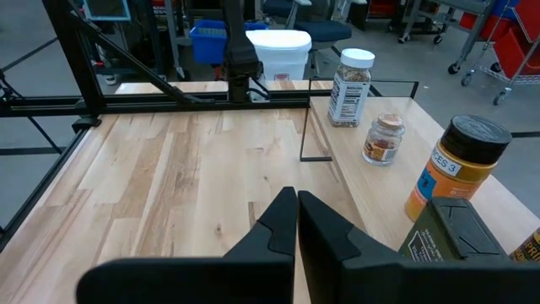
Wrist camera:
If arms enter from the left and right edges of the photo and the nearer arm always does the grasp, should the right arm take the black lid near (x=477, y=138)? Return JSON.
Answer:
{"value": "yes"}
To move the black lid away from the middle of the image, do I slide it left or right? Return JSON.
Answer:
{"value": "right"}
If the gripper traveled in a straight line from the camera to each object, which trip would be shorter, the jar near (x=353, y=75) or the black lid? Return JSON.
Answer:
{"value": "the black lid"}
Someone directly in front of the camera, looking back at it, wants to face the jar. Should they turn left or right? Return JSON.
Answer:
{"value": "left"}
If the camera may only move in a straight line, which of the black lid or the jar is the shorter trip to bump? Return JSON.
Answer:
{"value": "the black lid"}
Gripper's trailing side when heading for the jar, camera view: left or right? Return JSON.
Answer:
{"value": "left"}
